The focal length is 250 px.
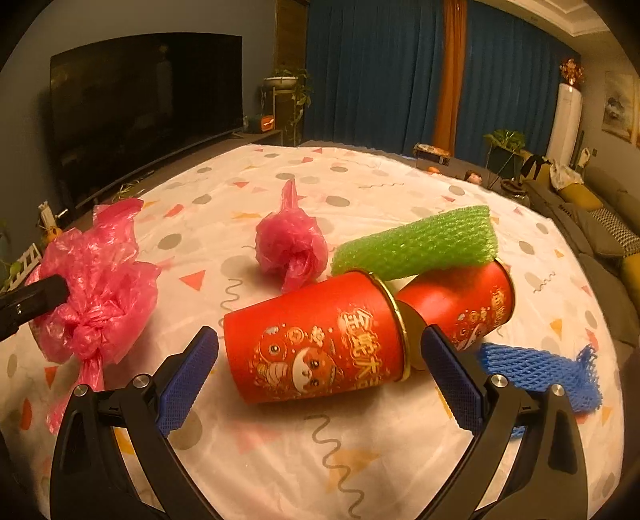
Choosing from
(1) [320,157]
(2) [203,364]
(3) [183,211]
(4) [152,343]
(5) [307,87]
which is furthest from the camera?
(5) [307,87]

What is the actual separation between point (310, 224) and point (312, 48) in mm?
3418

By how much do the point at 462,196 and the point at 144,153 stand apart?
4.989 ft

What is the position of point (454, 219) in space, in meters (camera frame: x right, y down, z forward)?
(0.084, -0.026, 0.136)

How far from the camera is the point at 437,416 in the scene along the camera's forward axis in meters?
0.120

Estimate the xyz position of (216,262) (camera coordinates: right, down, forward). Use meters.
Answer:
(-0.098, 0.001, 0.224)

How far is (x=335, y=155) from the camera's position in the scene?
48.9 centimetres

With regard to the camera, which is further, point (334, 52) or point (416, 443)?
point (334, 52)

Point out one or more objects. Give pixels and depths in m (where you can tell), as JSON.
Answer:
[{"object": "green foam net", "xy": [420, 244]}, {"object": "red paper cup", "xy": [320, 344], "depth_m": 0.108}, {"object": "blue foam net", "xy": [536, 368]}]

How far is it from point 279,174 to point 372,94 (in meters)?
2.885

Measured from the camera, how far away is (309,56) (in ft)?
7.765

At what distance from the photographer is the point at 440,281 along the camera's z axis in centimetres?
13.7

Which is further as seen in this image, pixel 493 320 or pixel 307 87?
pixel 307 87

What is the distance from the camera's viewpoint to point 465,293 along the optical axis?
0.129 metres

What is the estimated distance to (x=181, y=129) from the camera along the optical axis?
1.240m

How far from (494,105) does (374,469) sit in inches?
132.28

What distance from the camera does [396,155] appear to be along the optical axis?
9.083 feet

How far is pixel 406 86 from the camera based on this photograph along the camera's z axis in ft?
7.380
